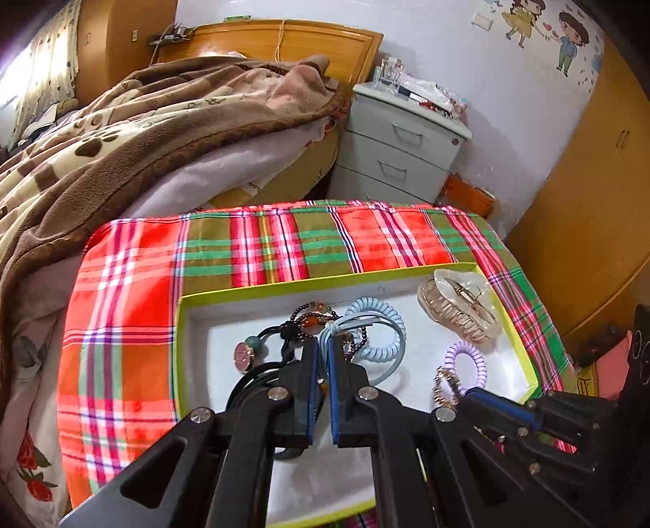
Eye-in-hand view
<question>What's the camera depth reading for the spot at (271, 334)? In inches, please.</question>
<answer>7.0</answer>
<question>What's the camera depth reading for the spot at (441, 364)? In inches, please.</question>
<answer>7.4</answer>
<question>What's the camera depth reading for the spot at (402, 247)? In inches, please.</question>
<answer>10.3</answer>
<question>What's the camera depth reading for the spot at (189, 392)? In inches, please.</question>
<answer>5.0</answer>
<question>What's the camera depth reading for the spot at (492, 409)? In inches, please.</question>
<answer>4.1</answer>
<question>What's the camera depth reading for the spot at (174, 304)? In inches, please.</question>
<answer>6.7</answer>
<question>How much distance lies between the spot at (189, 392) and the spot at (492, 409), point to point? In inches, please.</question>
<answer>7.1</answer>
